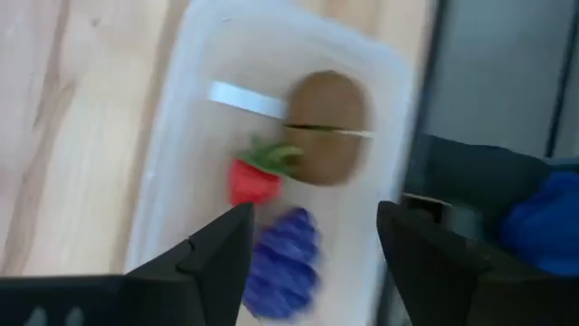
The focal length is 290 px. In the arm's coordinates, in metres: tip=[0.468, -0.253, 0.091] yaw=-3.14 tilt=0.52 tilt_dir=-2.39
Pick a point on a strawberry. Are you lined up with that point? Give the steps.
Strawberry: pixel (260, 166)
Where the gripper would land: (268, 199)
Offset right in the image ≈ -0.006 m
Offset up in the image ≈ 0.019 m
Image right, in the arm's axes = (cos(yaw), sin(yaw)) = (cos(-3.14), sin(-3.14)) = (-1.000, -0.002)
Image up, in the arm's axes = (-sin(yaw), cos(yaw)) = (0.002, -1.000)
Move = offset right · image right + offset up · image up = -0.006 · (-1.000, -0.002) + 0.019 · (0.002, -1.000) = (0.006, -0.019) m
Goal = tip + move = (0.468, -0.253) + (0.006, -0.019) = (0.474, -0.272) m
Distance to move = √(0.006² + (-0.019)²) = 0.01992 m
Lined up (within 0.02 m)? 0.01992 < 0.02, so yes
